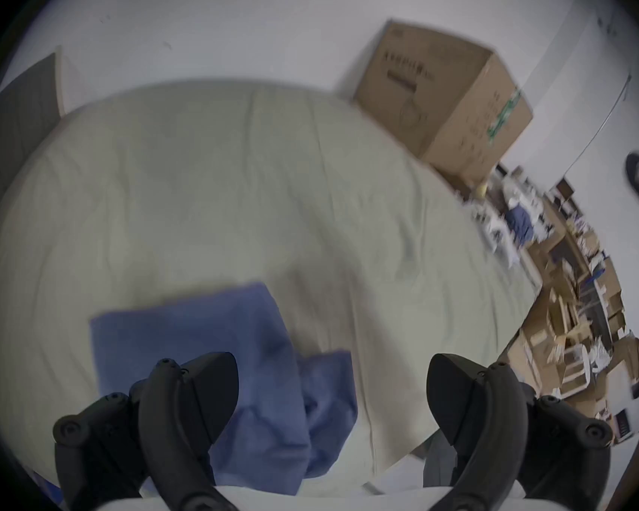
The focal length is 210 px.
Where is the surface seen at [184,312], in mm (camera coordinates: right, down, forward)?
(-135, 56, 180)

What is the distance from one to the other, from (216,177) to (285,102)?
0.489 meters

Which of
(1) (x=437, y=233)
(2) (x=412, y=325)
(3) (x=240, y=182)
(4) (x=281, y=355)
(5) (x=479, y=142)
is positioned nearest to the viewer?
(4) (x=281, y=355)

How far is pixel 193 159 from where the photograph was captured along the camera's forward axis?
1.042 ft

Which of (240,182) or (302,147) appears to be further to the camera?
(302,147)

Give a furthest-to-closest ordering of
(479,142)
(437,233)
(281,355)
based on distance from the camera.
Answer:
(479,142) > (437,233) > (281,355)

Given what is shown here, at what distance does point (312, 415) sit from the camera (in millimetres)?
168

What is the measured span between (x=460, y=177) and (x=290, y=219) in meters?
0.876

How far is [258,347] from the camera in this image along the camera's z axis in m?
0.190

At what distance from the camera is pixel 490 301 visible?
0.362m

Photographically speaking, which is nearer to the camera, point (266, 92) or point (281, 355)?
point (281, 355)

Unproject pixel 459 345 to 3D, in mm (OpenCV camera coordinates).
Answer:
(224, 146, 275)

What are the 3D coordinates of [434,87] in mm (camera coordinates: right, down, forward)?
(386, -591, 516)

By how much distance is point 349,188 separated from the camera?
1.308 ft

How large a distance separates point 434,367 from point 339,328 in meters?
0.159

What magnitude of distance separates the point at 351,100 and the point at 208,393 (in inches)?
46.97

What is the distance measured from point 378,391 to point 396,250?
0.736 feet

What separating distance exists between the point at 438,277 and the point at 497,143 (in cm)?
82.5

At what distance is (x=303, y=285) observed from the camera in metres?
0.257

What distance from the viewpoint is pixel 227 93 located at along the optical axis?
54.2 cm

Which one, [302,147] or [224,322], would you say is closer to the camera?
[224,322]

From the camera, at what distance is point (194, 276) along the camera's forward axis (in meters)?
0.219

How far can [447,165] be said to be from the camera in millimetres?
705
